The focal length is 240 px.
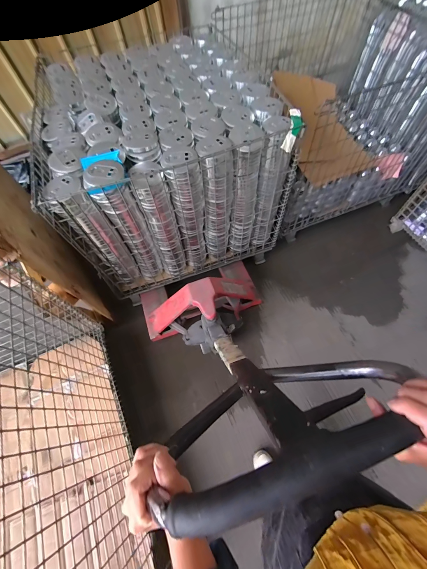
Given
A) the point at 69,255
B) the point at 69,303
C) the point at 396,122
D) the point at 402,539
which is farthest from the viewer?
the point at 396,122

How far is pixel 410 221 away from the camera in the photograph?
5.024 feet

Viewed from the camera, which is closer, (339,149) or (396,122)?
(339,149)

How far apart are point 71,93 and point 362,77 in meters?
1.906

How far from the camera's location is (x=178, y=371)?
127.6 centimetres

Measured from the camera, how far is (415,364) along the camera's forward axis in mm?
1389

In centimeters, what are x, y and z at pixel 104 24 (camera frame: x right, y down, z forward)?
(-77.6, -184.7, 171.5)

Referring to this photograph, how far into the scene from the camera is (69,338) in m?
0.968

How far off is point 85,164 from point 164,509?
1.012 metres

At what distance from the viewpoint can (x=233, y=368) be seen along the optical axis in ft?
1.853

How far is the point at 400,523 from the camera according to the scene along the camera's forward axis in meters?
0.234

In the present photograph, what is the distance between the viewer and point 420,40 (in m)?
1.293

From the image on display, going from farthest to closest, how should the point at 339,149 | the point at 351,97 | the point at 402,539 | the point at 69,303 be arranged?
the point at 351,97 → the point at 339,149 → the point at 69,303 → the point at 402,539

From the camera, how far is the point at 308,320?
1.490 meters

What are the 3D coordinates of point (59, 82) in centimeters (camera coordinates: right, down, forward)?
(-76.9, -101.2, 120.8)

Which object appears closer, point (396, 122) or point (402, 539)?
point (402, 539)

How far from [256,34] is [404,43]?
88.9 centimetres

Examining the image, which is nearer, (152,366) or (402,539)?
(402,539)

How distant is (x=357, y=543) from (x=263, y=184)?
1.146 meters

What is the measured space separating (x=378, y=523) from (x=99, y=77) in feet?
5.785

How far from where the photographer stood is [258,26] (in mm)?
1587

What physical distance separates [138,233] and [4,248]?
481 mm

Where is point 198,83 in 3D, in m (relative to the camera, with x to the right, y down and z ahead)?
(-0.072, -0.958, 1.150)
